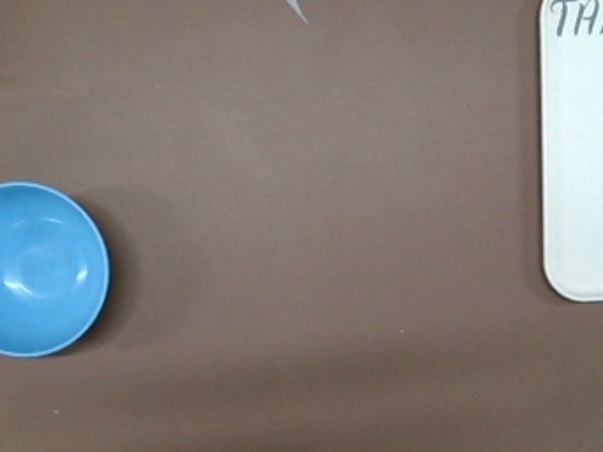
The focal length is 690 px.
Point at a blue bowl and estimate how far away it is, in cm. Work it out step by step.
Position in the image: (20, 253)
Endpoints: (22, 182), (22, 355)
Size in the image = 355 − 182 = 173 px
True size ≈ 13.5 cm
Depth = focal length × true size ÷ size in the image = 690 × 13.5 ÷ 173 = 53.8 cm
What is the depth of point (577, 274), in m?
0.565
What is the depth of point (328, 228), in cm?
56.6
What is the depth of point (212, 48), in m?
0.555
